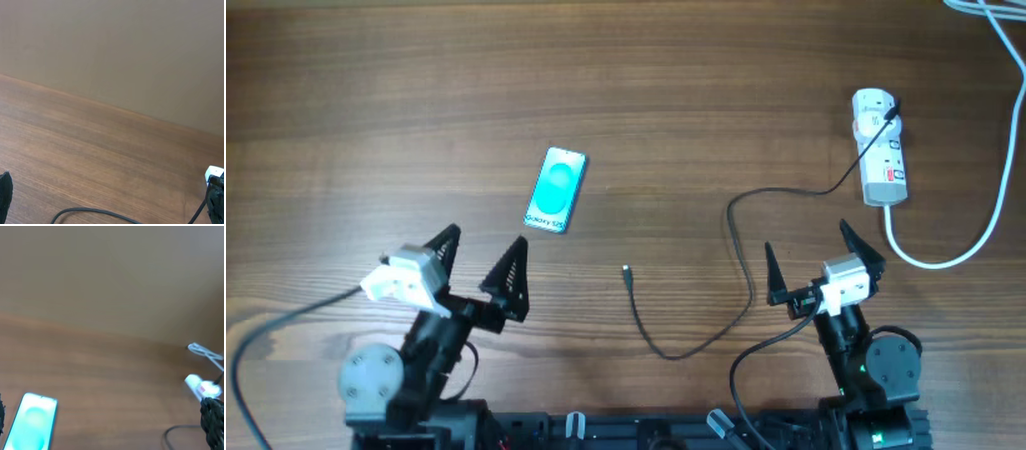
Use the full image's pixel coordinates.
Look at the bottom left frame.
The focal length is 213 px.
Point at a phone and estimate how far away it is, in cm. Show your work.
Location: (32, 420)
Edge pixels: (14, 420), (53, 428)
Apparent size = sqrt((53 - 14)^2 + (428 - 420)^2) = 40 px
True size ≈ 7.1 cm
Depth = focal length * true size / apparent size = 213 * 7.1 / 40 = 37.8 cm
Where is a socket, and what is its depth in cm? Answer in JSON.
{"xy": [199, 386], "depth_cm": 66.3}
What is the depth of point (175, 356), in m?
0.842
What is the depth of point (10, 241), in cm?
50.8
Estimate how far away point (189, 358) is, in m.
0.877
